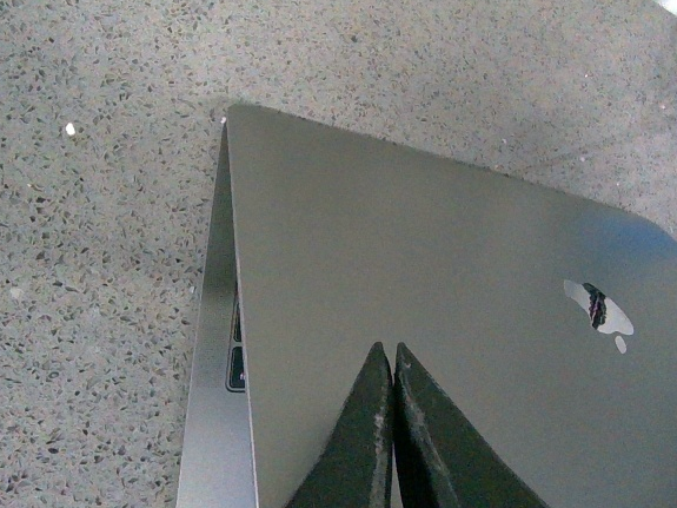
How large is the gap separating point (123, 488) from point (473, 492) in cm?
15.4

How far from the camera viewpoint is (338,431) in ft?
0.23

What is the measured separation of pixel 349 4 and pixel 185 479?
0.801 ft

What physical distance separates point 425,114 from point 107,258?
184 millimetres

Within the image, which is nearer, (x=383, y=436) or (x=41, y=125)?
(x=383, y=436)

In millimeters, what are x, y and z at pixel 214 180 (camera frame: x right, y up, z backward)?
(-54, 32, -205)

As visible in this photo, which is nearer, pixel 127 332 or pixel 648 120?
pixel 127 332

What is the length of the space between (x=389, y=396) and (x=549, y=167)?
0.28 metres

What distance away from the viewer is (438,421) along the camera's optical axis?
73mm

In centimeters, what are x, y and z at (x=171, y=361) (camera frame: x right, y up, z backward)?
(-6.6, -4.2, -18.4)

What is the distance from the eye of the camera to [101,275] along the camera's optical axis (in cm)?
17.8

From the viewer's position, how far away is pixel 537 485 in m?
0.13

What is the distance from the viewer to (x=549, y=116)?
1.055ft

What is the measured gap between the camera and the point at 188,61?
20.9 cm

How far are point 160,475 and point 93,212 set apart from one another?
0.10m

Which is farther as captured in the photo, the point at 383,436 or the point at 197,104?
the point at 197,104

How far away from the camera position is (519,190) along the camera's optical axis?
278 millimetres

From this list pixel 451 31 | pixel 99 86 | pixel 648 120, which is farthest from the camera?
pixel 648 120

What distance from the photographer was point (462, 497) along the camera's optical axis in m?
0.06

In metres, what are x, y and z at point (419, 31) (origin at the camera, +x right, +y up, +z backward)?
(0.048, 0.131, -0.277)

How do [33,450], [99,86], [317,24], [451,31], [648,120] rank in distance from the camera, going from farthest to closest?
[648,120]
[451,31]
[317,24]
[99,86]
[33,450]

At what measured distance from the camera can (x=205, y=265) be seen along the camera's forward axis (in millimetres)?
192

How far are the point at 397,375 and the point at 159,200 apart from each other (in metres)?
0.14
